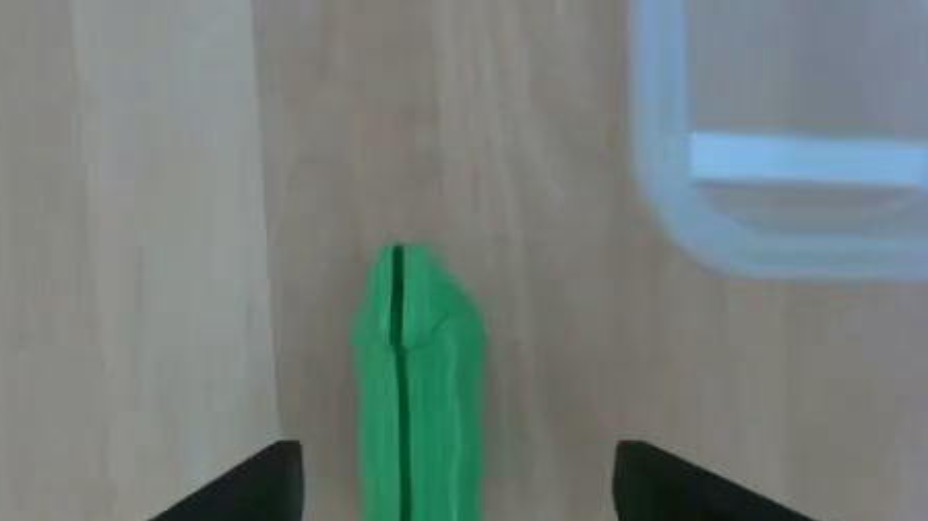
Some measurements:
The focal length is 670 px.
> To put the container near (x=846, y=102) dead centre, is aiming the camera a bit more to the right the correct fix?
Yes
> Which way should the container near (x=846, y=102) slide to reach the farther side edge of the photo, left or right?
Left
